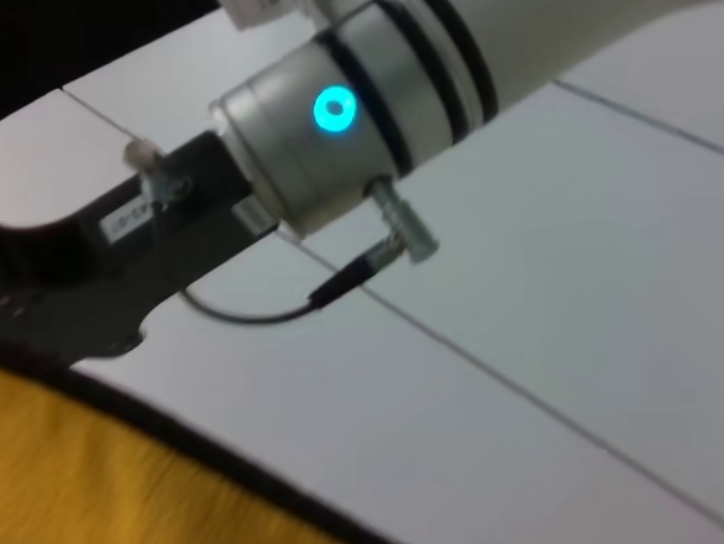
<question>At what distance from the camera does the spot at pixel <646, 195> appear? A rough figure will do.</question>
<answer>Maybe 68 cm.</answer>
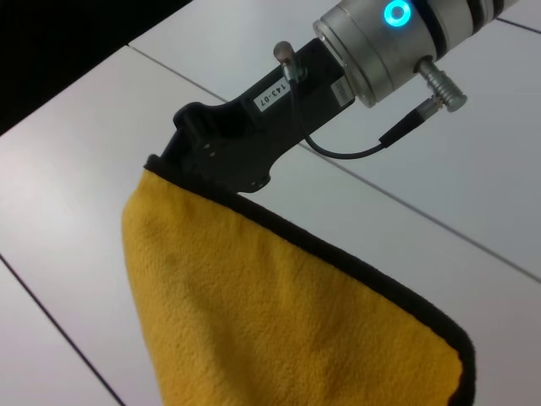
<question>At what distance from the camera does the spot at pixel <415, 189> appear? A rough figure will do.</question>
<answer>Maybe 61 cm.</answer>
